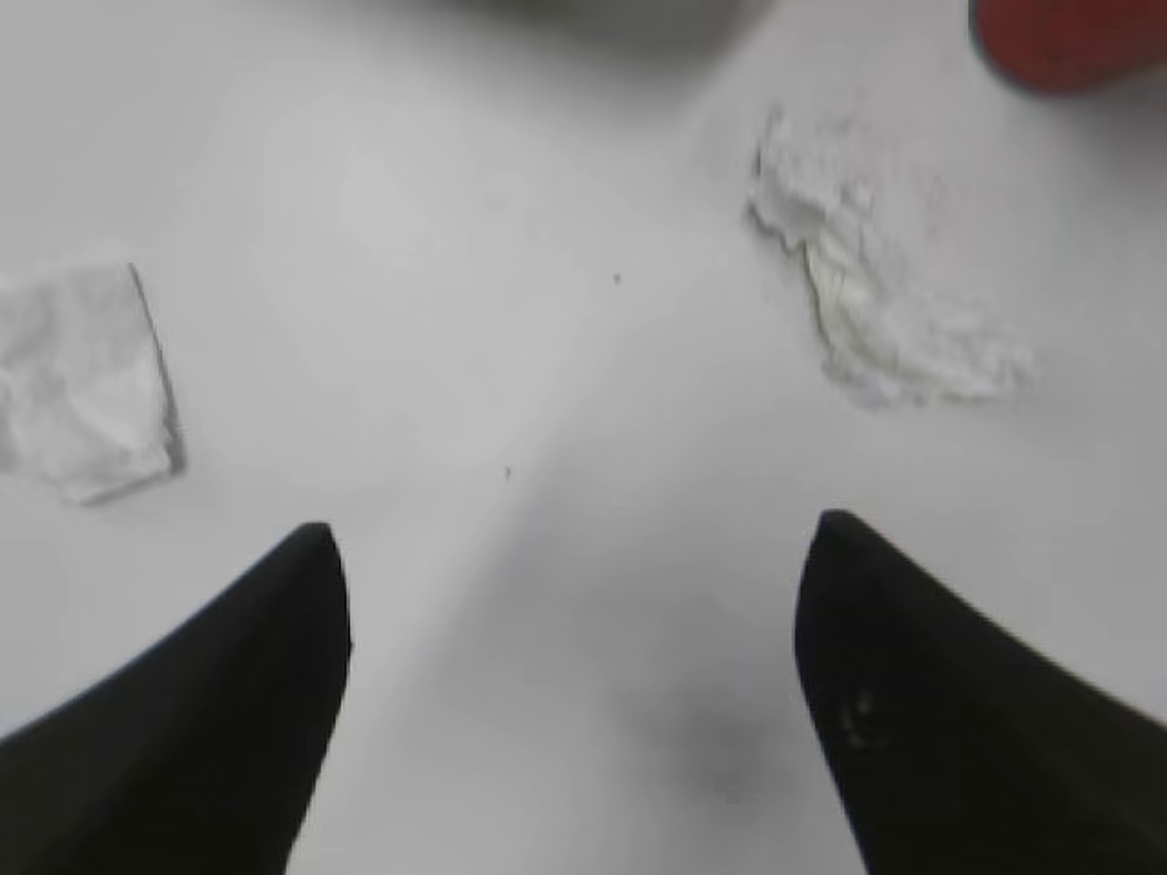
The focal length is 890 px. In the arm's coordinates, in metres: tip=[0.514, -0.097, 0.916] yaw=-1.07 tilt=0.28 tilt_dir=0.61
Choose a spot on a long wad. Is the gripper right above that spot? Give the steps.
Long wad: pixel (877, 301)
Where the gripper would land: (583, 416)
Offset right in the image: about 0.085 m
Offset up in the image: about 0.033 m
Image right, in the arm's axes = (cos(yaw), sin(yaw)) = (cos(-1.07), sin(-1.07)) = (0.480, -0.877)
Image up, in the arm's axes = (-sin(yaw), cos(yaw)) = (0.877, 0.480)
Move = offset right * image right + offset up * image up = 0.085 * (0.480, -0.877) + 0.033 * (0.877, 0.480) = (0.070, -0.059) m
Goal = tip + move = (0.514, -0.097) + (0.070, -0.059) = (0.584, -0.156) m
Distance to move = sqrt(0.070^2 + (-0.059)^2) = 0.092 m
Lined up (within 0.02 m)? 0.092 >= 0.02, so no
